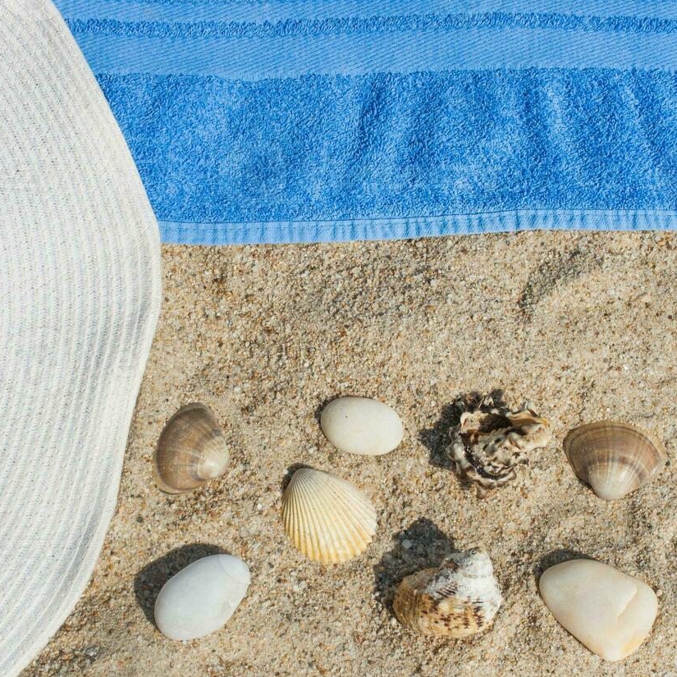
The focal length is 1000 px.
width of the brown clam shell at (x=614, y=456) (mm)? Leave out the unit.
47
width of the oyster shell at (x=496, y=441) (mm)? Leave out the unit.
46
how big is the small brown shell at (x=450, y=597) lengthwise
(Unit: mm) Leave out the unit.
49
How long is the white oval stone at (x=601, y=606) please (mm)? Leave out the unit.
55
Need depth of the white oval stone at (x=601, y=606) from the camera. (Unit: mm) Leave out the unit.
456
